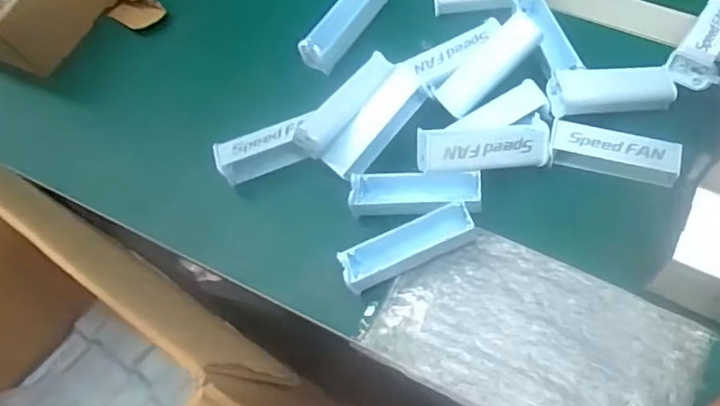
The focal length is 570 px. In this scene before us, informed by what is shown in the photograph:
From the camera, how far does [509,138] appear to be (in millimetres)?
423

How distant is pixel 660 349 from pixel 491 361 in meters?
0.120

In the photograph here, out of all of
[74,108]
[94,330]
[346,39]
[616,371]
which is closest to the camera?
[616,371]

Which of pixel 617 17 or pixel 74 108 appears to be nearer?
pixel 617 17

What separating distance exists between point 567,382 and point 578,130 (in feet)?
0.624

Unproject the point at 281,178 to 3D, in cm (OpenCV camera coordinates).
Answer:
(-6.4, -2.2, 50.7)

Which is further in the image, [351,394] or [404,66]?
[351,394]

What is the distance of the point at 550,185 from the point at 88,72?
0.453 metres

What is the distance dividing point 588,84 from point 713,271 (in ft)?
0.584

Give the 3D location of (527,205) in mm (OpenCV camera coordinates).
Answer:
(153, 2, 502)

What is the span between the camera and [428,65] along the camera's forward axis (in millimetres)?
483

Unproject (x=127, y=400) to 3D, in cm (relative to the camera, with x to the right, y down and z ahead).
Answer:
(-26.2, 22.7, 72.7)

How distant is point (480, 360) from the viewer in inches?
15.92

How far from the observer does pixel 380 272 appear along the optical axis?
1.409 feet

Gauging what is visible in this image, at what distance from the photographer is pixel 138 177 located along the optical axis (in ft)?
1.865

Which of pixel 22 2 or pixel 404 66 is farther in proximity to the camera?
pixel 22 2

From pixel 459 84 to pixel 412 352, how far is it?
0.712 feet

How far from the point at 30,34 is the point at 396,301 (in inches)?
15.84

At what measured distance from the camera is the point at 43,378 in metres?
0.750

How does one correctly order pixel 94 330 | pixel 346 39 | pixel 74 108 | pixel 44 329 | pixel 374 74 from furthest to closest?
pixel 44 329 > pixel 94 330 > pixel 74 108 > pixel 346 39 > pixel 374 74

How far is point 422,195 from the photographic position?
465 mm

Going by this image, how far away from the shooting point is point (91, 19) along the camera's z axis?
23.47 inches

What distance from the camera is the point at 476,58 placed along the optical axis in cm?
46.6
